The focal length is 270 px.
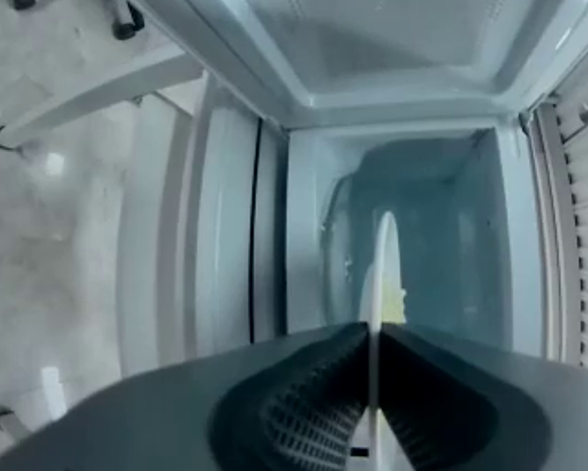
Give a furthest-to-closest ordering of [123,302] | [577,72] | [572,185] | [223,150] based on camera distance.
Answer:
1. [572,185]
2. [577,72]
3. [123,302]
4. [223,150]

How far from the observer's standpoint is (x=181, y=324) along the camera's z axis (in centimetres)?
23.7

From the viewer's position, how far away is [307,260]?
251mm

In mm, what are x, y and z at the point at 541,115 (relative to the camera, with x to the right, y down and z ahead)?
(2539, -1208, 1949)

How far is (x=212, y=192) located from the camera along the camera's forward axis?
20.3 centimetres

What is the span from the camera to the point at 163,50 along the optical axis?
266 millimetres

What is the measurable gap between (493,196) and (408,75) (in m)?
0.13

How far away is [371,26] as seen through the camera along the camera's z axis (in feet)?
0.37

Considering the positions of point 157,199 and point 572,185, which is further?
point 572,185

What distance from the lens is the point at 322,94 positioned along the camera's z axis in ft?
0.60

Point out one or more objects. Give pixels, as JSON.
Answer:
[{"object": "plate", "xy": [380, 272]}]

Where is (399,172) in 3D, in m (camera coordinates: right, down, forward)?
(0.156, -0.094, 0.387)

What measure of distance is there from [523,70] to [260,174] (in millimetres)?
219

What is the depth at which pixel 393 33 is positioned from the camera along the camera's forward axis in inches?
4.50

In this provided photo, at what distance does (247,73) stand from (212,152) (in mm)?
69

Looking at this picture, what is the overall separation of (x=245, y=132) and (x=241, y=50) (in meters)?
0.09

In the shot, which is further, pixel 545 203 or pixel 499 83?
pixel 545 203

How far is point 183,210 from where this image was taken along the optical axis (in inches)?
9.45
